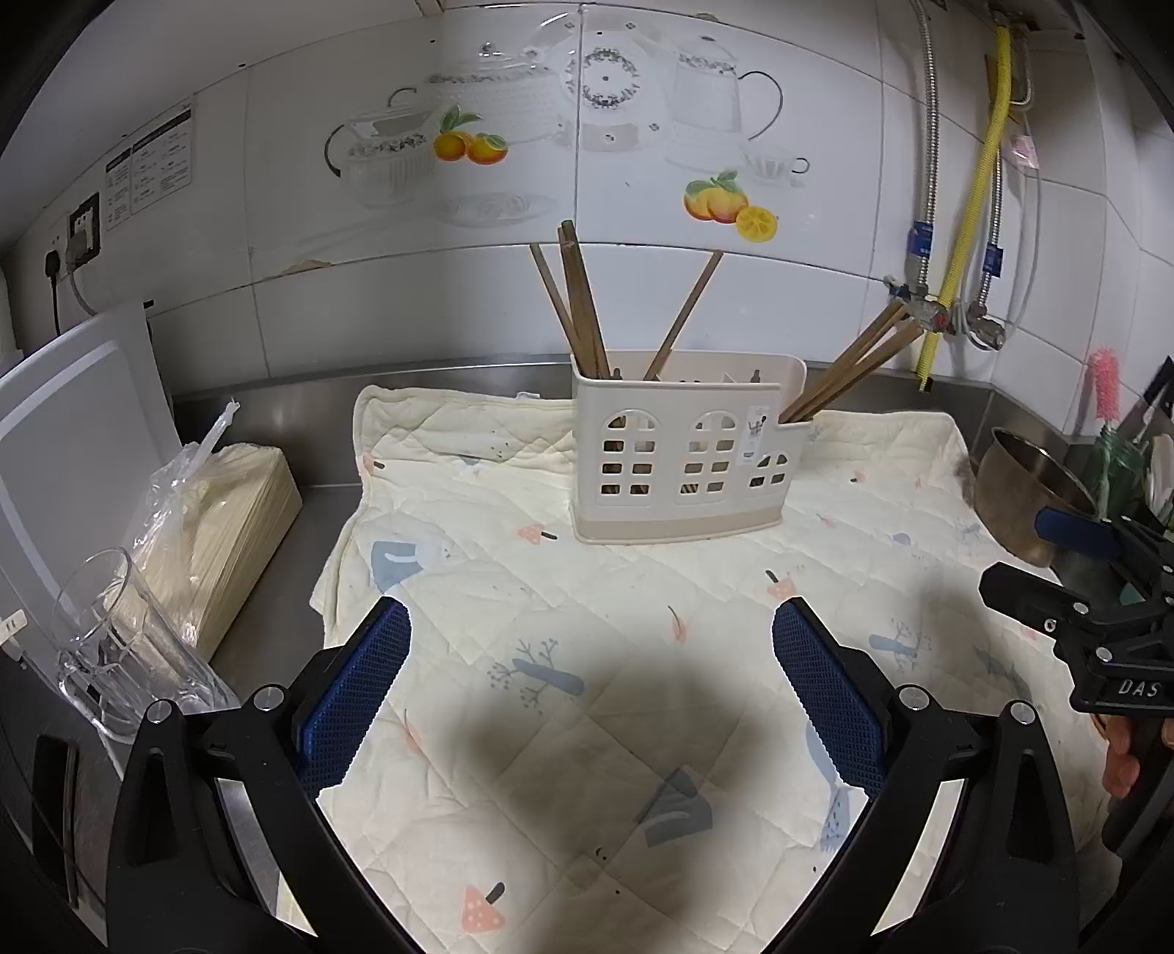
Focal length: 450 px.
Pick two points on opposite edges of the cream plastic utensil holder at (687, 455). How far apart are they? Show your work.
Physical span ≈ 15.6 cm
Opposite edges: (691, 351), (691, 539)
Span in pixels = 539 − 351 = 188 px
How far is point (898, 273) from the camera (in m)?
0.404
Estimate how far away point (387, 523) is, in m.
0.353
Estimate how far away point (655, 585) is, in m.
0.329
